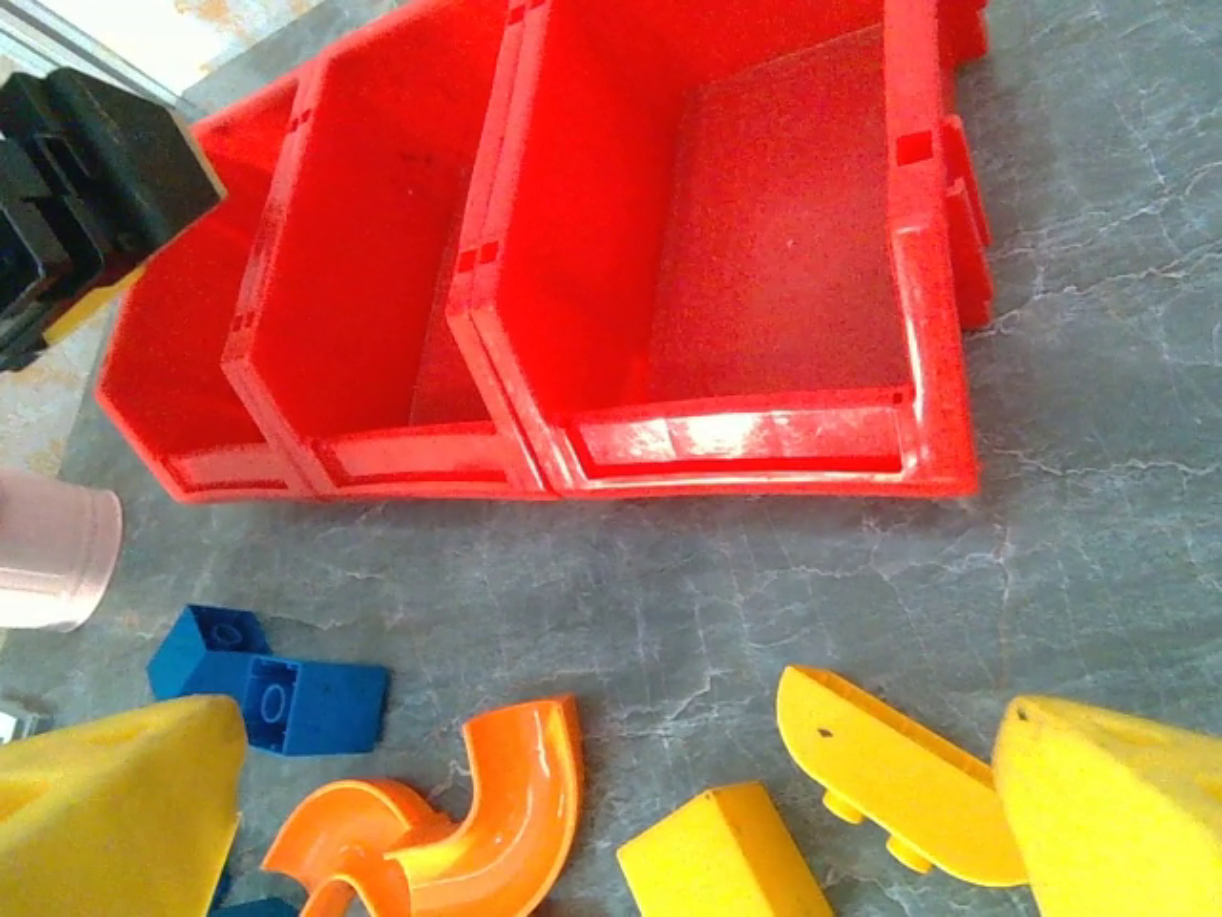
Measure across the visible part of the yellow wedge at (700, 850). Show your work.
True size ~ 4.5 cm
Opposite edges: (619, 850), (797, 850)
Size in the image = 797 - 619 = 178 px
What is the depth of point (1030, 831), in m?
0.087
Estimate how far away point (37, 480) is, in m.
0.436
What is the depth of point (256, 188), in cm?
37.8
